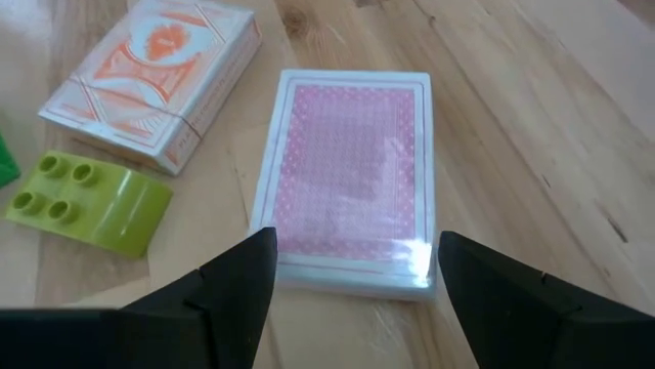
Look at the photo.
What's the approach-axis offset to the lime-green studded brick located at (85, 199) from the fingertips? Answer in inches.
approx. 0.9 in
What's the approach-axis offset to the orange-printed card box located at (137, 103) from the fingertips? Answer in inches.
approx. 2.2 in
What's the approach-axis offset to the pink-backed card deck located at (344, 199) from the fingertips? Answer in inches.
approx. 0.7 in
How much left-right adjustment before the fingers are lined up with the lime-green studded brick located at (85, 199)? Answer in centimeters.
left: 10.5 cm
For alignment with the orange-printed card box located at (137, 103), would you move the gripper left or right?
left
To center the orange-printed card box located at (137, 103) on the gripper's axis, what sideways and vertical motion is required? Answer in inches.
left: 3.8 in; up: 1.5 in
